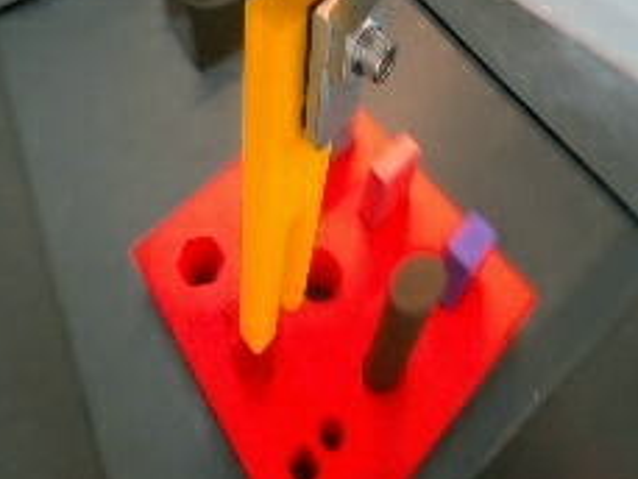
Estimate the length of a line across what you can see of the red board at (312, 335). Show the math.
Physical size ≈ 22.7 cm
Opposite edges: (219, 419), (454, 210)
Size in pixels = sqrt((454 - 219)^2 + (419 - 210)^2) = 314 px
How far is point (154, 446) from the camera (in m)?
0.339
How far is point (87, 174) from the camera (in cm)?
45.8
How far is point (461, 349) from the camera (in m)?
0.316
